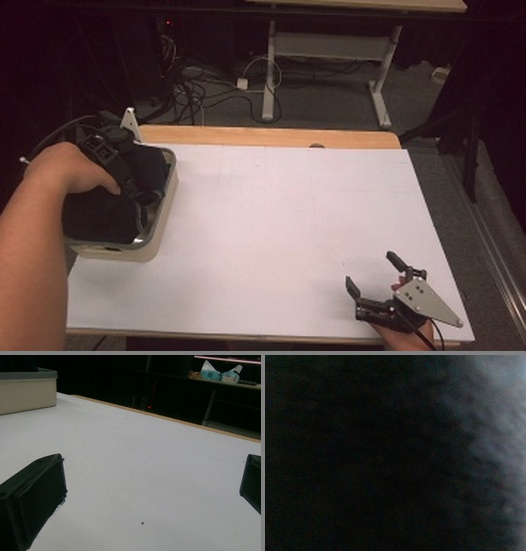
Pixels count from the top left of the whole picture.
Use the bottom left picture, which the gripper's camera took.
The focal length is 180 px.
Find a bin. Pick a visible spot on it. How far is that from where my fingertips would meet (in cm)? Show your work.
Where the fingertips would meet: at (151, 464), depth: about 11.2 cm
Bin: at (8, 392), depth: about 38.6 cm
Forward = object depth - fingertip depth = 38.6 - 11.2 = 27.4 cm
Right of the fingertips: about -28.8 cm
Down from the fingertips: about -14.0 cm
Straight-line distance = sqrt(forward^2 + right^2 + down^2) = sqrt(27.4^2 + (-28.8)^2 + (-14.0)^2) = 42.1 cm
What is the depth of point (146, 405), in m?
2.187
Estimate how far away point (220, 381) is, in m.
1.203
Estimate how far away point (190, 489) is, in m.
0.230
